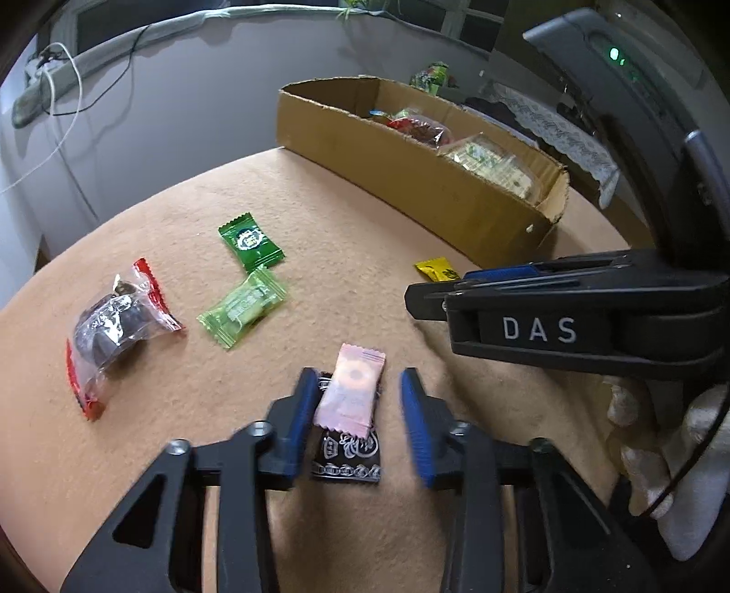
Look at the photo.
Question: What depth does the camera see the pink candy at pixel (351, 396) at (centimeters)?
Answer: That's 11 centimeters.

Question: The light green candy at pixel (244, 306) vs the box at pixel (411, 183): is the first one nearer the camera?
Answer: Yes.

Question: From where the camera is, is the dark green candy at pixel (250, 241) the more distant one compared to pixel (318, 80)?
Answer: No.

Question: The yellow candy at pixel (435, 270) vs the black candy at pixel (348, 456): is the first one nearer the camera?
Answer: No.

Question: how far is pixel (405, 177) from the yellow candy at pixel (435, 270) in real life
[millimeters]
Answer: Somewhere around 68 millimeters.

